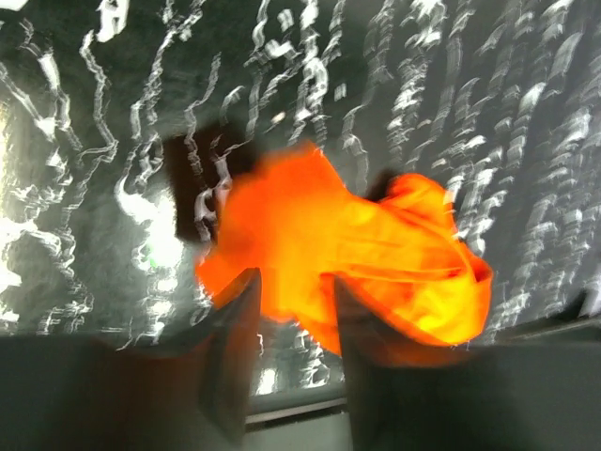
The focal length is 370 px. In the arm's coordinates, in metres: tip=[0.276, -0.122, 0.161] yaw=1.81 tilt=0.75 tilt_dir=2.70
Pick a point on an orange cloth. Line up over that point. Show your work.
Orange cloth: at (420, 295)
Where the gripper would land: (199, 201)
Gap right in the image: about 0.179 m
Gap up in the image: about -0.096 m
Image right, in the arm's axes = (cos(yaw), sin(yaw)) = (cos(1.81), sin(1.81)) = (-0.237, 0.972)
Image up, in the arm's axes = (-sin(yaw), cos(yaw)) = (-0.972, -0.237)
Move = gap right * image right + gap up * image up = 0.179 * (-0.237, 0.972) + (-0.096) * (-0.972, -0.237) = (0.051, 0.197) m
Target = tip + move = (0.276, -0.122) + (0.051, 0.197) = (0.327, 0.075) m
Distance to move = sqrt(0.051^2 + 0.197^2) = 0.203 m
Lined up already (within 0.02 m)? 0.203 >= 0.02, so no
